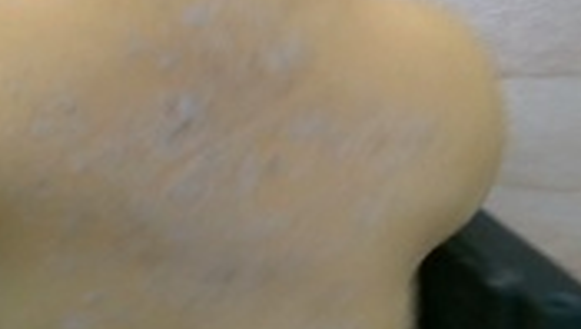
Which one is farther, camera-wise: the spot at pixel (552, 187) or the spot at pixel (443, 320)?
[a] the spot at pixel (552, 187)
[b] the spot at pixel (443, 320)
a
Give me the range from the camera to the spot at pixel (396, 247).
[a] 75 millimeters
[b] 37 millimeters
a
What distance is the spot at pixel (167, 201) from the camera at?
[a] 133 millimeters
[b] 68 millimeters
b
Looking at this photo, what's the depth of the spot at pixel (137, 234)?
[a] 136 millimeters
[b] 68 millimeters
b
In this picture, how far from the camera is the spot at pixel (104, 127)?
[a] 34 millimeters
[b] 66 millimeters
b
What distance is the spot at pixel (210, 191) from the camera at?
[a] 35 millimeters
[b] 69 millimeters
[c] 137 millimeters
b
